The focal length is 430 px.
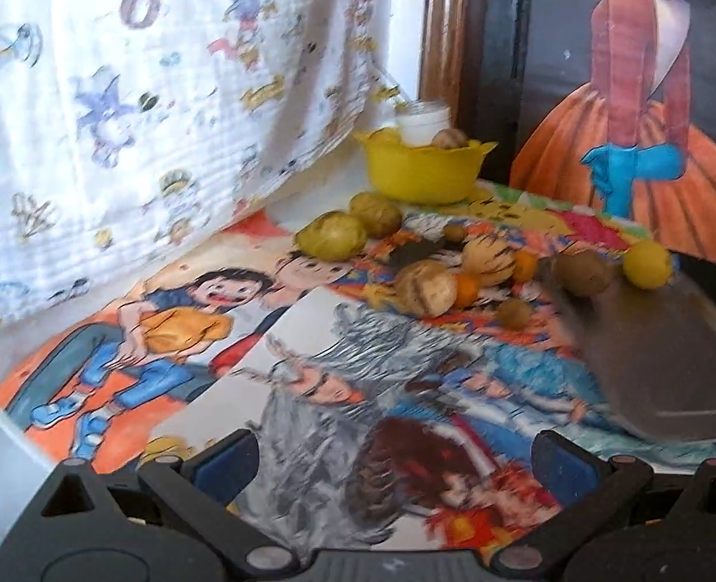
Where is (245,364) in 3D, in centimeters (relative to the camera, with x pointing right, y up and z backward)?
(-7.4, -4.7, -27.3)

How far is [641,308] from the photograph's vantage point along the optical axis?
1.197 ft

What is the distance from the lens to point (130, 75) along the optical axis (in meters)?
0.250

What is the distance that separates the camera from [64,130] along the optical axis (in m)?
0.220

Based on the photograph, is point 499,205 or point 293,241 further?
point 499,205

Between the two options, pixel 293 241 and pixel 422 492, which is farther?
pixel 293 241

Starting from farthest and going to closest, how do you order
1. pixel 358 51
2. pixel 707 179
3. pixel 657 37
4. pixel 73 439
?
pixel 707 179, pixel 657 37, pixel 358 51, pixel 73 439

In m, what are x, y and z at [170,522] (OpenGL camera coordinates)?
(-0.039, -0.045, -0.071)

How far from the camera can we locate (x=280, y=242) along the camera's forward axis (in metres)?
0.482

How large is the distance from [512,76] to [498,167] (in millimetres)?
222

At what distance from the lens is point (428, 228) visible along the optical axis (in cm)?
54.1

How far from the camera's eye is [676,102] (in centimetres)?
69.4

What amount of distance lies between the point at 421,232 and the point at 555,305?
0.204m

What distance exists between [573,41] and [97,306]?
38.66 inches

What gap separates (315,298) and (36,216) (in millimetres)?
222

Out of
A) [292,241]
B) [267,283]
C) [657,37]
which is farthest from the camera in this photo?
[657,37]

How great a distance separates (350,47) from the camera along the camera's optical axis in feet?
1.793

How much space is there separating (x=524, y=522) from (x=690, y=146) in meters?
0.983

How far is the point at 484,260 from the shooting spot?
37.9cm

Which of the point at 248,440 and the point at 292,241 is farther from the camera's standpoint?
the point at 292,241

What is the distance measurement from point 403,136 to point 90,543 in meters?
0.628

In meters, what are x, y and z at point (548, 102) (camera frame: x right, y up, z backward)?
(0.414, 0.433, -0.824)

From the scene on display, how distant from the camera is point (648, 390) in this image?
25.6cm
